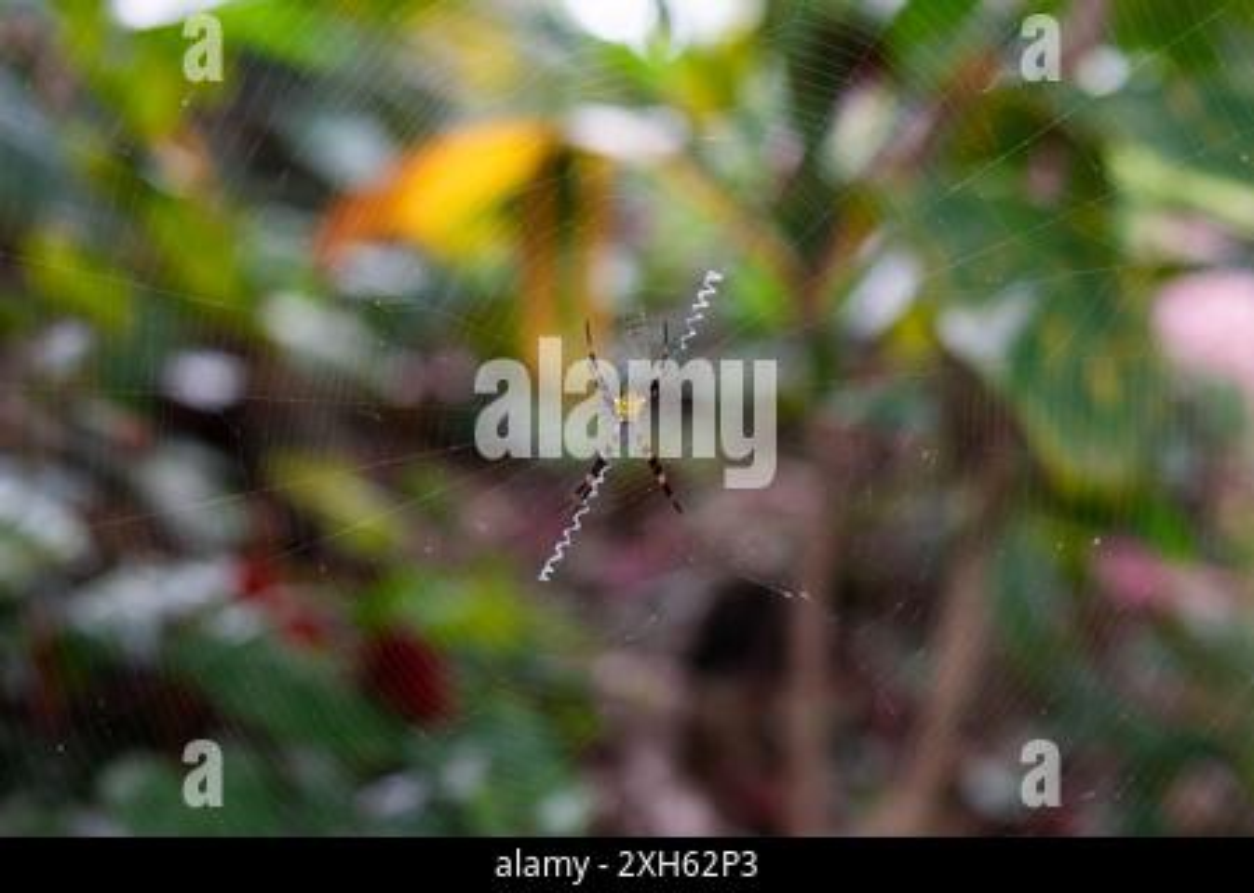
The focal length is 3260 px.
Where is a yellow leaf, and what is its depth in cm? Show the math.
Location: (445, 188)
Edge pixels: (319, 252), (557, 138)
Apparent span = √((557 − 319)² + (252 − 138)²) = 264 px
Real span ≈ 17.0 cm
Depth = focal length × real span ÷ apparent span = 3260 × 17.0 ÷ 264 = 209.9 cm
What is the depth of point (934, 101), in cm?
206.0
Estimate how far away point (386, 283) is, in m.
2.169
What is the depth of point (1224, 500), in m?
2.214
